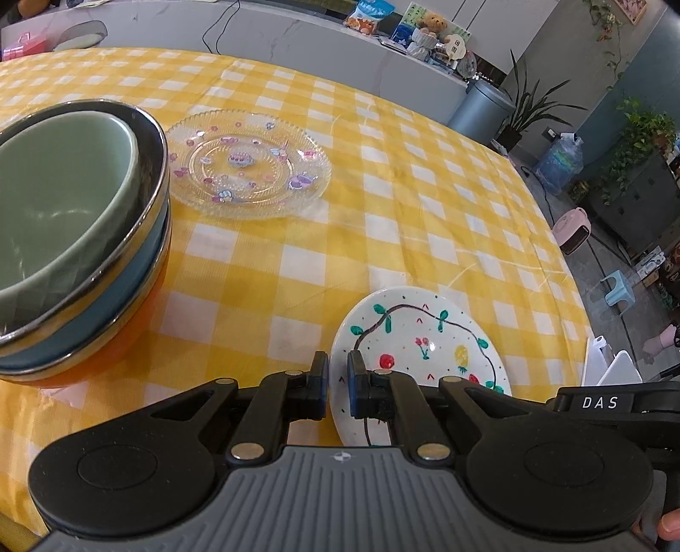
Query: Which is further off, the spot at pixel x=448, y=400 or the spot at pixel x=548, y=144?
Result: Looks like the spot at pixel x=548, y=144.
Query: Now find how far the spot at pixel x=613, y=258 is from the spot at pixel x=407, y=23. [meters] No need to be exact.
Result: Estimated: 2.4 metres.
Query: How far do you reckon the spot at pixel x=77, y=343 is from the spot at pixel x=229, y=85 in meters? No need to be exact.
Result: That's roughly 0.4 metres.
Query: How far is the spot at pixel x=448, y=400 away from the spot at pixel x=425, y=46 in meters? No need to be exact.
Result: Estimated: 1.8 metres.
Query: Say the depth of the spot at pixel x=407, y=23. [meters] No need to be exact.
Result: It's 1.3 metres away.
